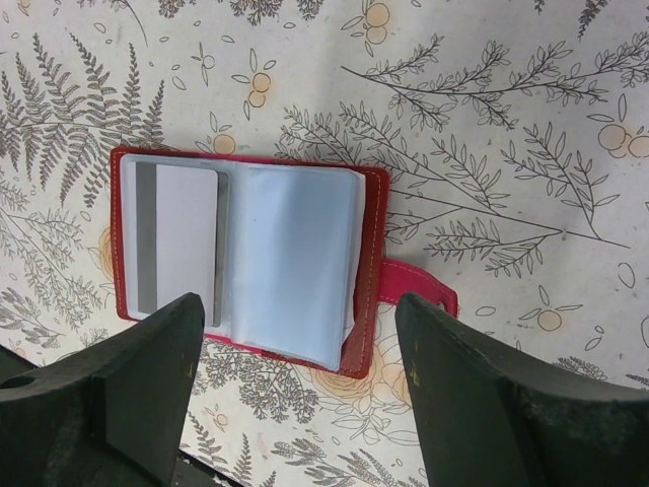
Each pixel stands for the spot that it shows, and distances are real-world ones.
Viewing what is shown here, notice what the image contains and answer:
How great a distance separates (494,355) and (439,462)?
0.111 feet

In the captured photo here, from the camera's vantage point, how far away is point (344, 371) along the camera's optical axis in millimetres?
221

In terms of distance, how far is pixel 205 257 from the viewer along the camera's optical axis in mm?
229

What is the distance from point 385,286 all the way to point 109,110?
0.183m

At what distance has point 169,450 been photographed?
0.109 meters

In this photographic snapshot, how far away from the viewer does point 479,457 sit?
0.267 ft

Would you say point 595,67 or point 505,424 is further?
point 595,67

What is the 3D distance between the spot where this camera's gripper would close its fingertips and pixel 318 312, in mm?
64

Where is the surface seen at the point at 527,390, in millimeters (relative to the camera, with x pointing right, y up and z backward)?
(31, -22, -67)

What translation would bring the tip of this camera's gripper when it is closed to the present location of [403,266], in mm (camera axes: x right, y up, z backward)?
(45, 9, -56)

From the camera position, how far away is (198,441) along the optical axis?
0.892 ft

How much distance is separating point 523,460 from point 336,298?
0.144m

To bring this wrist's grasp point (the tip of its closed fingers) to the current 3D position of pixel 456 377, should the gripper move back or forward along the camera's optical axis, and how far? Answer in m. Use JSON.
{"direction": "back", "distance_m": 0.056}

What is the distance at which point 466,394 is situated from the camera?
8.7 cm

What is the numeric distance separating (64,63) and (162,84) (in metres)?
0.071

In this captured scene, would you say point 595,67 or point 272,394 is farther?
point 272,394

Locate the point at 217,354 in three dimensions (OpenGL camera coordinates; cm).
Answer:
(-6.3, -6.5, -25.3)

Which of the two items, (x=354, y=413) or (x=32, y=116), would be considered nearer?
(x=354, y=413)

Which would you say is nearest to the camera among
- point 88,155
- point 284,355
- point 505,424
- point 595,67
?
point 505,424

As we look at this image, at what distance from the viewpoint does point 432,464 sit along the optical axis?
110mm

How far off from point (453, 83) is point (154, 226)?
164 millimetres

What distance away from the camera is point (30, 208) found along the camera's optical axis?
0.279 m

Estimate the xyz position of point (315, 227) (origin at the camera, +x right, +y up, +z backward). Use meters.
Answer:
(-0.004, 0.007, -0.204)

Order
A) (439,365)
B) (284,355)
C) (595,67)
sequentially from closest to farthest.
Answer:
(439,365), (595,67), (284,355)

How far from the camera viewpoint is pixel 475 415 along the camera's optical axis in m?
0.083

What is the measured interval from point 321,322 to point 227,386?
85 mm

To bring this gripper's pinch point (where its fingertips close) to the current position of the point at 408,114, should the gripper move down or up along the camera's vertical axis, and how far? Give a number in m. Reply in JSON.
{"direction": "up", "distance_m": 0.076}
